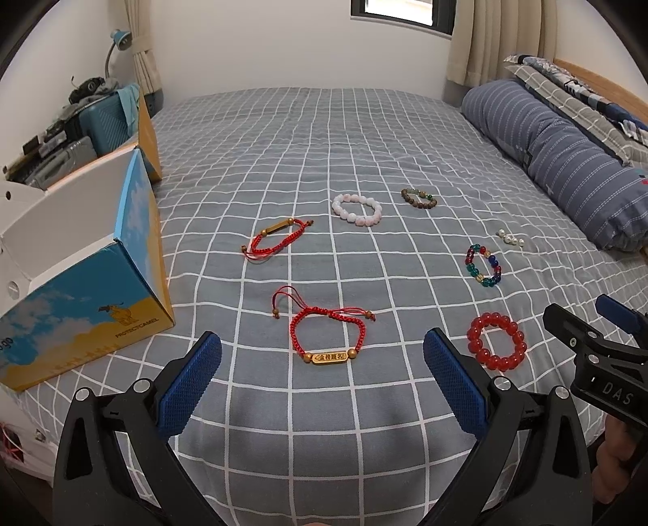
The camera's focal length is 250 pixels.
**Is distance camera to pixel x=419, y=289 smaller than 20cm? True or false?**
False.

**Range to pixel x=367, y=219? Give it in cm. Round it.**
The depth is 31cm.

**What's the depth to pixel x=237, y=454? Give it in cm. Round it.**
That's 14cm.

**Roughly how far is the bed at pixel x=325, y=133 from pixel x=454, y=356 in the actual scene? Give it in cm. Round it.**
66cm or so.

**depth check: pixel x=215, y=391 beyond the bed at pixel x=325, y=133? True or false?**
False.

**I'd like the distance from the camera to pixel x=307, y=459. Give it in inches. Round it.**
Close to 5in.

